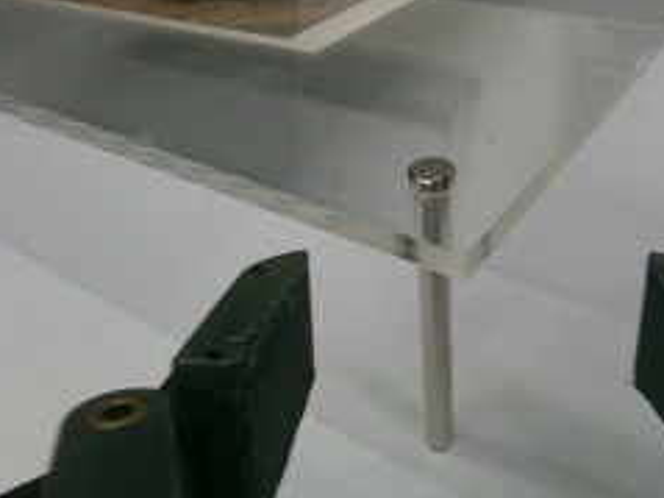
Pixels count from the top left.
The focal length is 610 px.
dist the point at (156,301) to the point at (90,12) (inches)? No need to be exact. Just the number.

4

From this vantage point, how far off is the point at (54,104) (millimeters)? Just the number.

146

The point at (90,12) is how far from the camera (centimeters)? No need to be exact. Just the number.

20

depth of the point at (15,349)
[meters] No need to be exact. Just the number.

0.19

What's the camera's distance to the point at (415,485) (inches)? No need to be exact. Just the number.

5

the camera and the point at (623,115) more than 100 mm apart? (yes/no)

yes

